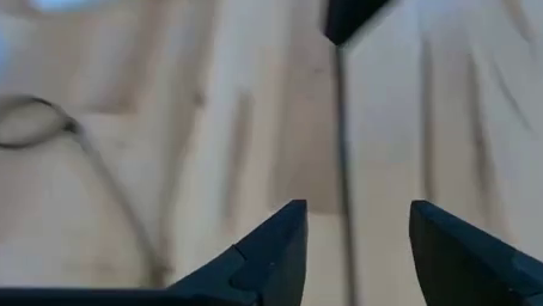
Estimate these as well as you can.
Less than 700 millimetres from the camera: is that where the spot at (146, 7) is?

Yes

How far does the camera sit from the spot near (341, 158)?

About 233 millimetres.

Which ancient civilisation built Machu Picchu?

The Inca

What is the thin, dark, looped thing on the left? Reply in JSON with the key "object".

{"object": "cable"}

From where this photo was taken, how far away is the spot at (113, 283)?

The camera is 209 millimetres from the spot at (113, 283).

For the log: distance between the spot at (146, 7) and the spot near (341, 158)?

Best guess: 188 millimetres.

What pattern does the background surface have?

It has pale planks or stripes with darker brownish streaks.

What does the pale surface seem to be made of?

Light-coloured wood

